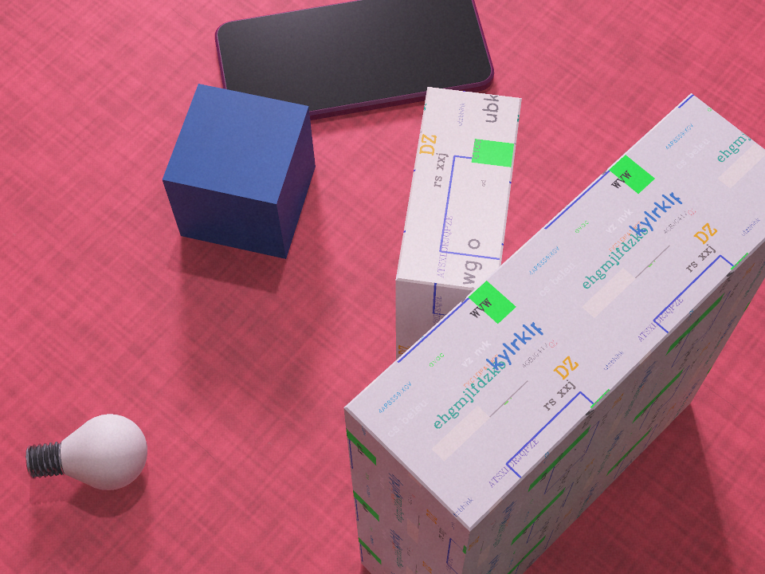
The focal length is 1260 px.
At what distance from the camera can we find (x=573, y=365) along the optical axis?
418 mm

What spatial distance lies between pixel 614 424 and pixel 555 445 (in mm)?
78

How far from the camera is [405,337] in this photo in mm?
528

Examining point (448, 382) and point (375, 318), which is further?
point (375, 318)

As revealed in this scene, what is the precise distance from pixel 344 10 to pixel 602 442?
357 mm

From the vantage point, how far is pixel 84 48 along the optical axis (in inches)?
29.23

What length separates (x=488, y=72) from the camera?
721 mm

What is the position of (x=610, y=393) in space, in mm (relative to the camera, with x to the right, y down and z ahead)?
(75, 35, 415)

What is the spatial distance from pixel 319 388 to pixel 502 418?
247 mm

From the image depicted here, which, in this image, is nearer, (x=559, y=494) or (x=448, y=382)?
(x=448, y=382)

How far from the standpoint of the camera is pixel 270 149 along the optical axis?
0.64m

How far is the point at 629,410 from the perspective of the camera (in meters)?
0.48

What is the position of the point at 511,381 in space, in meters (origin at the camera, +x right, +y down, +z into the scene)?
(0.043, 0.031, 0.416)

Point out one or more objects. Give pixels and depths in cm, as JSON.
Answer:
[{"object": "box", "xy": [454, 206], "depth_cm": 49.4}, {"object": "bulb", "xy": [93, 454], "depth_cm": 59.6}]

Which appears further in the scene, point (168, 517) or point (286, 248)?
point (286, 248)

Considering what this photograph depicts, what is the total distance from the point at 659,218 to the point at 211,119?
0.932 ft

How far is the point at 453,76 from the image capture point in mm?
721

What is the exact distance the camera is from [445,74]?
28.40 inches
